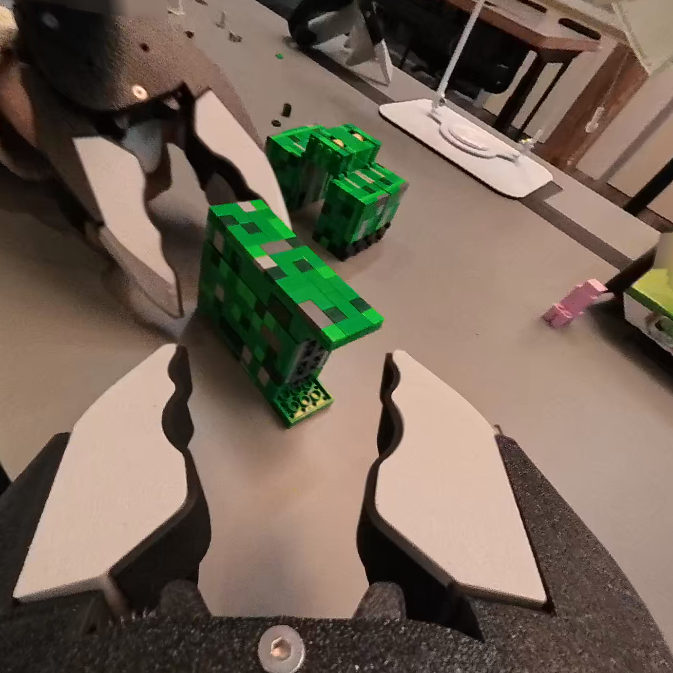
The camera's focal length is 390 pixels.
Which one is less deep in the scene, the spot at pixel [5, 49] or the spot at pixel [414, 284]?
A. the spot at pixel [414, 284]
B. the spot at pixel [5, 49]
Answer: B
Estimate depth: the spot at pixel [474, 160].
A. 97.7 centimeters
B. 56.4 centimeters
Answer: B
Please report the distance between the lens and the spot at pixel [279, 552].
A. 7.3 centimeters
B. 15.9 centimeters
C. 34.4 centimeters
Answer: B
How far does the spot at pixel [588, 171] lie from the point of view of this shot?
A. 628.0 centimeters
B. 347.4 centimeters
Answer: B
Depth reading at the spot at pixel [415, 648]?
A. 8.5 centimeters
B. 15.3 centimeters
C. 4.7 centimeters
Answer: C
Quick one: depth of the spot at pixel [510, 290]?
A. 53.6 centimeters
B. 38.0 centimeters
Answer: B
